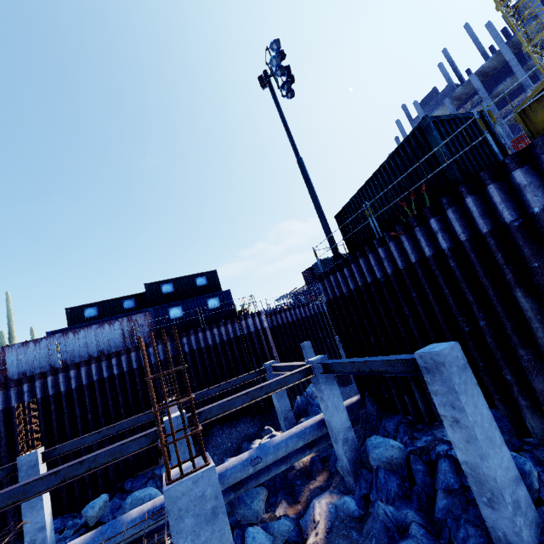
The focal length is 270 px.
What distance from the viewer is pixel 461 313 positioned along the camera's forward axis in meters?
7.14

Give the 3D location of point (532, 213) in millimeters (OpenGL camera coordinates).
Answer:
(5290, 1182, -5523)

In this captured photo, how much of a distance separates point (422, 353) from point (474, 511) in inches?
139

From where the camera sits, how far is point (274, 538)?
27.4 feet

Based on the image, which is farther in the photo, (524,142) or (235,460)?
(524,142)

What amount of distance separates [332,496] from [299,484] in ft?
8.30

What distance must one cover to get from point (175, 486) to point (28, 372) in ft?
61.8

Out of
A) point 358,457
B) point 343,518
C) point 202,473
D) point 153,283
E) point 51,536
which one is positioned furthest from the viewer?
point 153,283

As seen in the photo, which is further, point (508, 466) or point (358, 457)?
point (358, 457)

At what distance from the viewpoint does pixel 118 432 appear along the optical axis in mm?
11227

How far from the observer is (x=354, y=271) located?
10375mm

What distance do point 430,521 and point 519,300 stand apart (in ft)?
18.3

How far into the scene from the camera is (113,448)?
714 centimetres

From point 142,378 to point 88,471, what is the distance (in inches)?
383

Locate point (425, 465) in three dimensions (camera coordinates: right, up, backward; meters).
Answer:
(4.10, -5.17, -7.27)

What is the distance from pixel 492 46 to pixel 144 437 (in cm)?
6952

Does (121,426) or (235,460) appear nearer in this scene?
(235,460)

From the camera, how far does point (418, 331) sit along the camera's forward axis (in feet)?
27.6

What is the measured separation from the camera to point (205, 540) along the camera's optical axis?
10.1 feet

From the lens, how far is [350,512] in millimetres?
7566

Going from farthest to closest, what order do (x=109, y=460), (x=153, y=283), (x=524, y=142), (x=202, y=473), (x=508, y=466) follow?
(x=524, y=142) → (x=153, y=283) → (x=109, y=460) → (x=508, y=466) → (x=202, y=473)

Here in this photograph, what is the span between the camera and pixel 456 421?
16.9ft

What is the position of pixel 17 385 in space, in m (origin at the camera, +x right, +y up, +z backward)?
(-13.06, -5.82, -13.95)
